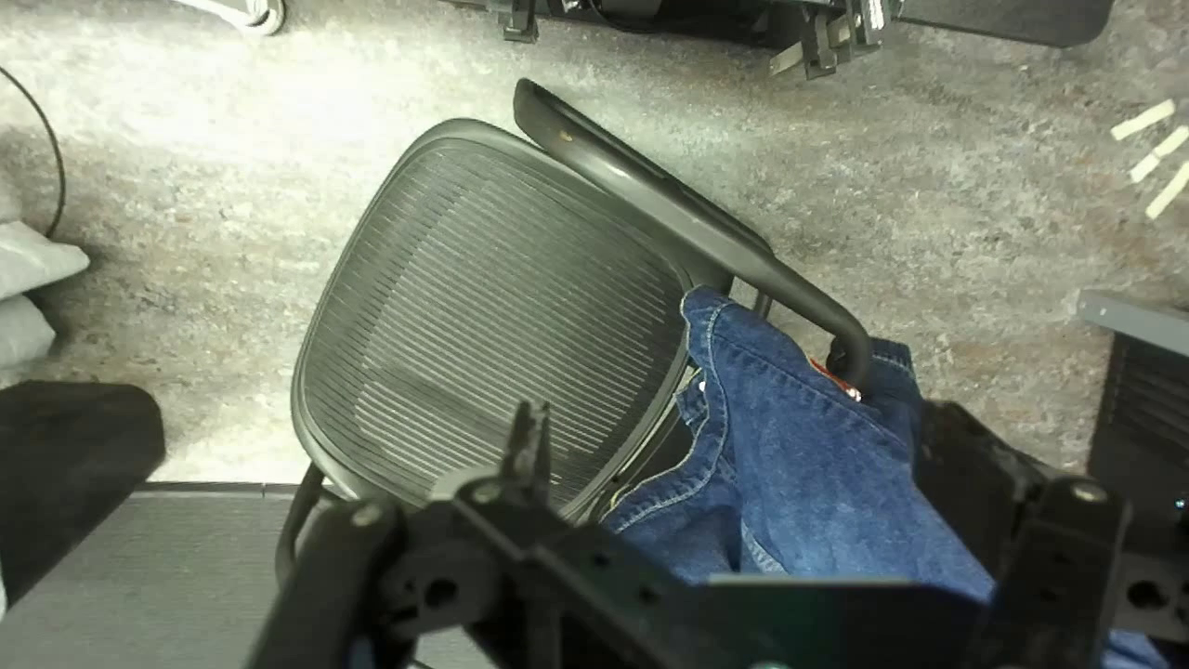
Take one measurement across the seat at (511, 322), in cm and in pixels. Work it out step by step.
Actual span ~ 53.4 cm
Endpoints: (422, 135), (597, 503)
Span in pixels = sqrt((597 - 422)**2 + (503 - 135)**2) = 407 px
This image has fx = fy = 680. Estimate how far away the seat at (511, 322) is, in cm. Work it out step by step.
Depth = focal length * actual span / span in pixels = 680 * 53.4 / 407 = 89.2 cm
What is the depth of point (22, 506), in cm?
102.5
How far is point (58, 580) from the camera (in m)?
1.444
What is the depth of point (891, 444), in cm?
43.4
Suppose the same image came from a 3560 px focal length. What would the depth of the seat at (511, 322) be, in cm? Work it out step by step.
Depth = focal length * actual span / span in pixels = 3560 * 53.4 / 407 = 467.1 cm
